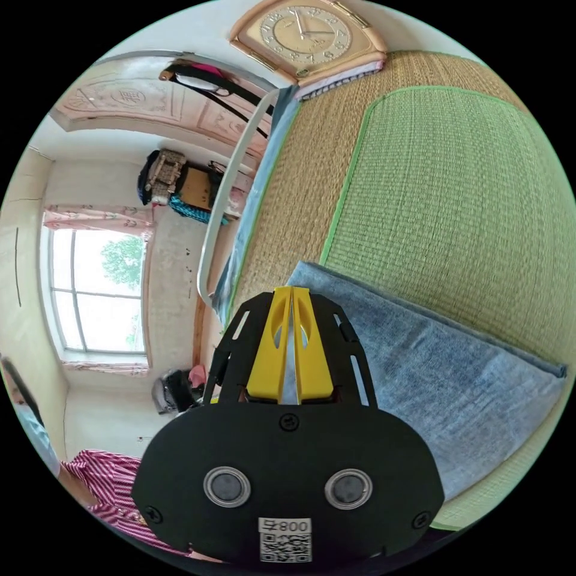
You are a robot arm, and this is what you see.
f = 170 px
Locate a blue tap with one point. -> I don't see the blue tap anywhere in the frame.
Point to a bed rail, then give the depth in m. -> x=222, y=191, 0.55 m
depth from camera for the point at x=182, y=349 -> 3.34 m
Checking: how far is the point at x=293, y=212 from my camera right now? -> 0.40 m
